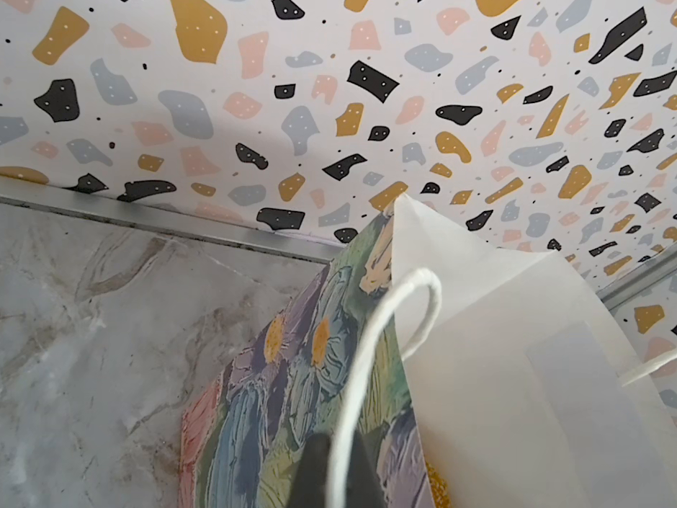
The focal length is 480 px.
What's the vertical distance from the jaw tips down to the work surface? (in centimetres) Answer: 29.2 centimeters
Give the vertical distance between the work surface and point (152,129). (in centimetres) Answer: 7.4 centimeters
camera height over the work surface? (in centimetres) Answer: 38.0 centimeters
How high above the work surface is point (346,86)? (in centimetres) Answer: 18.1 centimeters
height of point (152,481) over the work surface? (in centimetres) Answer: 0.0 centimeters
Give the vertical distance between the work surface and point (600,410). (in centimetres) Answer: 24.2 centimeters
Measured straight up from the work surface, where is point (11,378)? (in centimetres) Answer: 0.0 centimeters
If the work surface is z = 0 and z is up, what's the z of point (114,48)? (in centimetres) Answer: 14.0 centimeters
